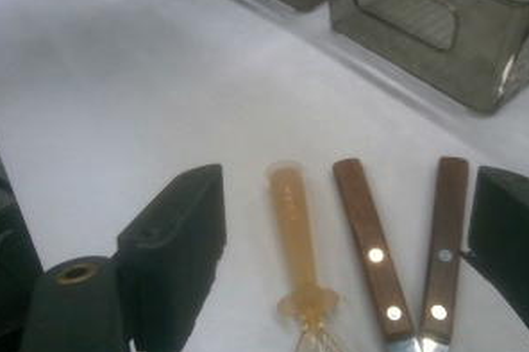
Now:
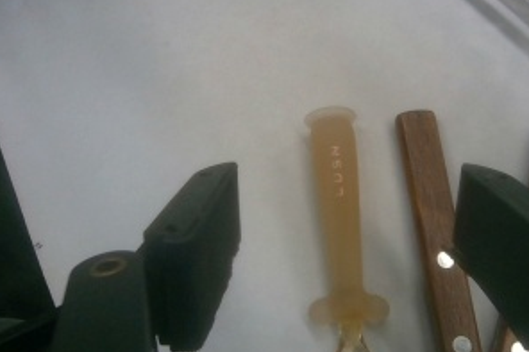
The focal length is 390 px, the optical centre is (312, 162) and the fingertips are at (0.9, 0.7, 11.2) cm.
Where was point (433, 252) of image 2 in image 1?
[366, 252]
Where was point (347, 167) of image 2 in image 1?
[297, 200]
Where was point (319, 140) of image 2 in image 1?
[275, 186]
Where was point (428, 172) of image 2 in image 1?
[357, 199]
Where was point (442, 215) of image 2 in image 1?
[370, 225]
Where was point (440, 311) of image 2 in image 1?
[375, 292]
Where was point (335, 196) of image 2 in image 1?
[289, 220]
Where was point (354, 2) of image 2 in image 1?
[297, 96]
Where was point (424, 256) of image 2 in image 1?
[361, 256]
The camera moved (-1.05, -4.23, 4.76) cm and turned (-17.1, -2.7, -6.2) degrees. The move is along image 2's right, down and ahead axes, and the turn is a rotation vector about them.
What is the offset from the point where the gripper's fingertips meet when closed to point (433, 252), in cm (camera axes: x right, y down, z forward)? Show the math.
Match in image 1: (366, 252)
Lens distortion: small
Corrected for the turn = (366, 252) rotated by (17.1, 2.7, 6.2) degrees = (380, 141)
Disparity in y = 141 - 252 = -111 px
Pixels from centre = 141 - 162 = -21 px
Depth = (focal length · move down - pixels from centre · move ahead) / disparity = (390 · (-4.23) - (-21) · 4.76) / (-111) = (-1649.7 - (-99.96)) / (-111) = -1549.74 / (-111) = 14.0 cm
Right of the camera = (x - centre x) · depth / focal length = (433 - 312) · 14.0 / 390 = 4.3 cm
Down from the camera = (y - centre y) · depth / focal length = (252 - 162) · 14.0 / 390 = 3.2 cm
From the fingertips = (right, down, depth) - fingertips = (4.3, 3.2, 14.0) - (0.9, 0.7, 11.2) = (3.4, 2.5, 2.8) cm
Would closing now pinch that exact spot? no
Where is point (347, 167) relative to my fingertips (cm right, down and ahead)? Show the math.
Match in image 1: (297, 200)
Lens distortion: small
Corrected for the turn = (297, 200) rotated by (17.1, 2.7, 6.2) degrees = (318, 82)
Disparity in y = 82 - 167 = -85 px
Pixels from centre = 82 - 162 = -80 px
Depth = (focal length · move down - pixels from centre · move ahead) / disparity = (390 · (-4.23) - (-80) · 4.76) / (-85) = (-1649.7 - (-380.8)) / (-85) = -1268.9 / (-85) = 14.9 cm
Right of the camera = (x - centre x) · depth / focal length = (347 - 312) · 14.9 / 390 = 1.3 cm
Down from the camera = (y - centre y) · depth / focal length = (167 - 162) · 14.9 / 390 = 0.2 cm
From the fingertips = (right, down, depth) - fingertips = (1.3, 0.2, 14.9) - (0.9, 0.7, 11.2) = (0.4, -0.5, 3.7) cm
Would closing now pinch that exact spot? no
